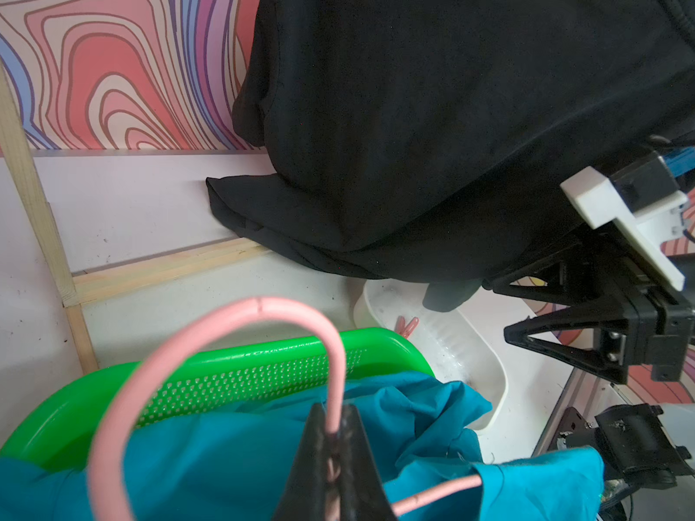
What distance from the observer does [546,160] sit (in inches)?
11.79

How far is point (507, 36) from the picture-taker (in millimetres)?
258

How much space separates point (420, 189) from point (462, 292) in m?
0.144

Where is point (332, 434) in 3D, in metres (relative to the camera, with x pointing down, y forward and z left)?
(0.044, 0.078, 0.004)

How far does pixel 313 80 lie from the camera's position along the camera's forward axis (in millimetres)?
340

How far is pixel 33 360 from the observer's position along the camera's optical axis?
0.864 feet

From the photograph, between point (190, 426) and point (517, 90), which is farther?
point (517, 90)

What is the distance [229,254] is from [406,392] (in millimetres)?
287

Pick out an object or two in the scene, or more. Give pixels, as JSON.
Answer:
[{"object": "pink hanger", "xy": [225, 315]}]

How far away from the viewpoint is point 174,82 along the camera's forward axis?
18.24 inches

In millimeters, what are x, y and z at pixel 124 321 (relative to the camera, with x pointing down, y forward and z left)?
(66, 319, 259)

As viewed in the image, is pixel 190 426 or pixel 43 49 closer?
pixel 190 426

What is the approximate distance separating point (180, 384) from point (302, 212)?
0.271m

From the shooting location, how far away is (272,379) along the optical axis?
0.991 feet

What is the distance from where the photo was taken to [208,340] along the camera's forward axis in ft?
0.200

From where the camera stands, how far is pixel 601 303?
227 millimetres

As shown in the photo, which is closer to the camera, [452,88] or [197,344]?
[197,344]

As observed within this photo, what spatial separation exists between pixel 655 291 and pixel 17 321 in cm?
55.7
